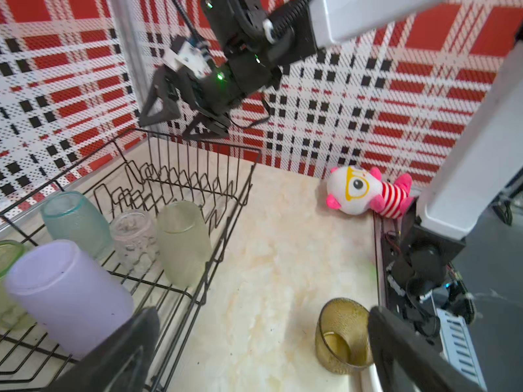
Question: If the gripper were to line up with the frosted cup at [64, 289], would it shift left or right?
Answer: Left

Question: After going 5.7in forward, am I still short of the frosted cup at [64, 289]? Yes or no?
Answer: No

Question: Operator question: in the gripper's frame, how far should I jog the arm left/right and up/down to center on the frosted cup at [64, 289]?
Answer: Left 7.7in and down 3.6in

